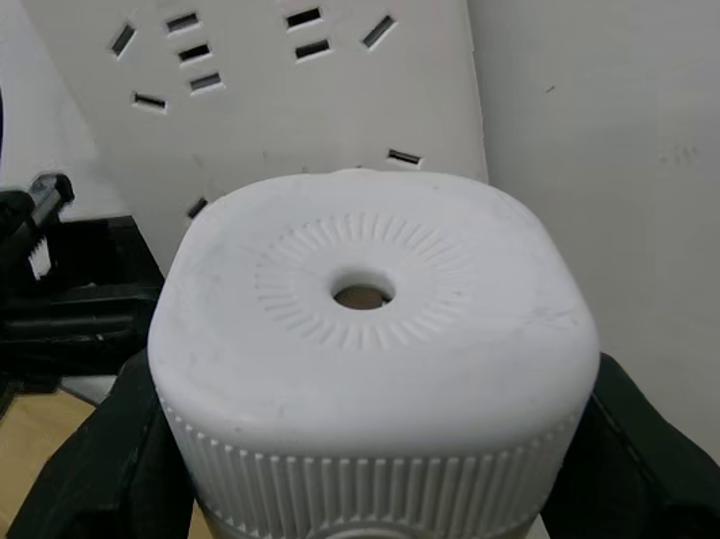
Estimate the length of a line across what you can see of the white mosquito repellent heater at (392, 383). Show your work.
Actual size ≈ 5.2 cm
Opposite edges: (155, 383), (592, 383)
Apparent size = 592 − 155 = 437 px
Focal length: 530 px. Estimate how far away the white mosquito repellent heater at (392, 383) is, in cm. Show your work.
Distance = focal length × actual size / apparent size = 530 × 5.2 / 437 = 6.3 cm
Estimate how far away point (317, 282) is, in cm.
7.3
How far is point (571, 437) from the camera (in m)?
0.066
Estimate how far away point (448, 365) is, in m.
0.060
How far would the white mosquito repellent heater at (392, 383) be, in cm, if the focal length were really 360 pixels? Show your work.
Distance = focal length × actual size / apparent size = 360 × 5.2 / 437 = 4.3 cm
